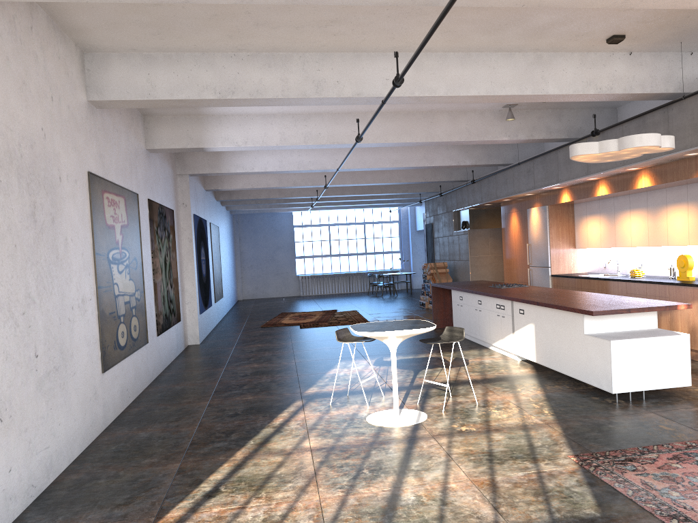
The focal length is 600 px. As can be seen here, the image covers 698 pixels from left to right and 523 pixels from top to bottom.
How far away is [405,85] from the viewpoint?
6935mm

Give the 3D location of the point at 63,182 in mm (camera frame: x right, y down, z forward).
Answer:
(-2842, -844, 5502)

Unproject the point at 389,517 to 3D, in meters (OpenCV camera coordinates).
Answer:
(0.10, 1.55, 3.85)

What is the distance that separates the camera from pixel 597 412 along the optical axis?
5951 millimetres

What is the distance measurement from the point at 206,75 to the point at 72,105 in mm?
1409

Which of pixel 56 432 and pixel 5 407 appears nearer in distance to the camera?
pixel 5 407

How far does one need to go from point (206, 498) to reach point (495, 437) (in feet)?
8.19

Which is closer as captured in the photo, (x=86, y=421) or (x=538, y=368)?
(x=86, y=421)

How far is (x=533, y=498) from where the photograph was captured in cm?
403

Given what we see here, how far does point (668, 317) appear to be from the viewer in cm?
857

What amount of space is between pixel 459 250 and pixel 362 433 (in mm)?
11266

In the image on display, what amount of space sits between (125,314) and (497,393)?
458 centimetres

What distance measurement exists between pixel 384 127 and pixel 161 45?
169 inches

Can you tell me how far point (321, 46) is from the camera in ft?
21.6

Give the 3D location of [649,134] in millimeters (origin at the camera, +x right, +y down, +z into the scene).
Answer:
(2877, -1467, 6312)

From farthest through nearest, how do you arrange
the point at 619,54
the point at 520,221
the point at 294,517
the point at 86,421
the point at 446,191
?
the point at 446,191
the point at 520,221
the point at 619,54
the point at 86,421
the point at 294,517

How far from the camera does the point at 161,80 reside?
6507mm

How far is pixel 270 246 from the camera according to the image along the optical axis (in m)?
25.4

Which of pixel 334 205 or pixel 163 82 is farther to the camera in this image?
pixel 334 205

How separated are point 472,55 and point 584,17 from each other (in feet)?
4.42

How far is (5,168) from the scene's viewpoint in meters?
4.33

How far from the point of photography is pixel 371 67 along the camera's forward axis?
6866mm

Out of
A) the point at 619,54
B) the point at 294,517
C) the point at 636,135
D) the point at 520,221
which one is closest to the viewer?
the point at 294,517
